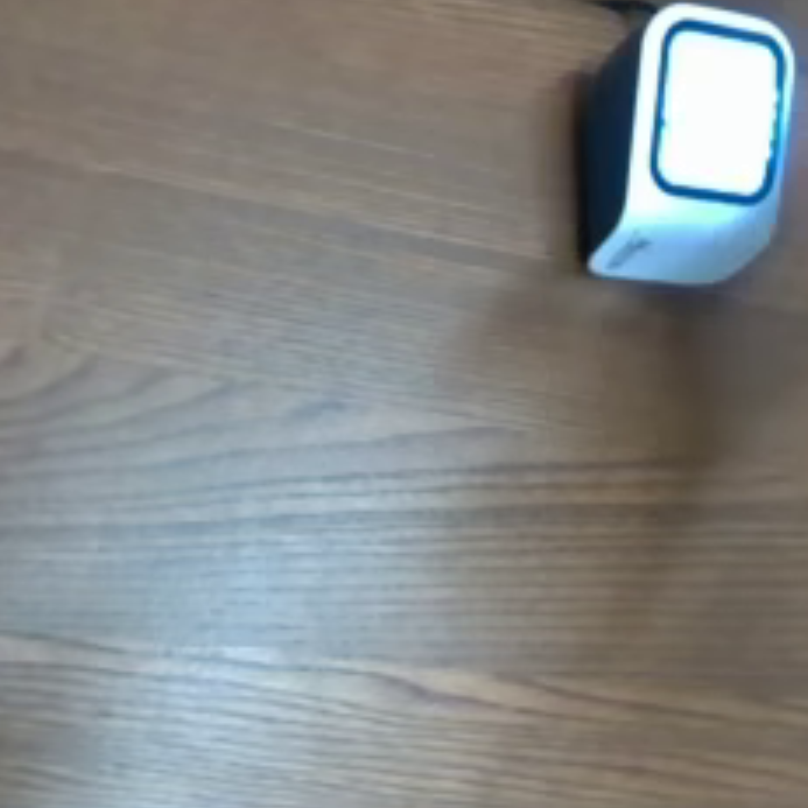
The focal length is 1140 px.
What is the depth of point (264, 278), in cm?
54.0
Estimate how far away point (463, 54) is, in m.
0.61
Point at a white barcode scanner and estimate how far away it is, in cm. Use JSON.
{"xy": [687, 113], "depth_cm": 55.5}
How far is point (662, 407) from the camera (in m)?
0.61
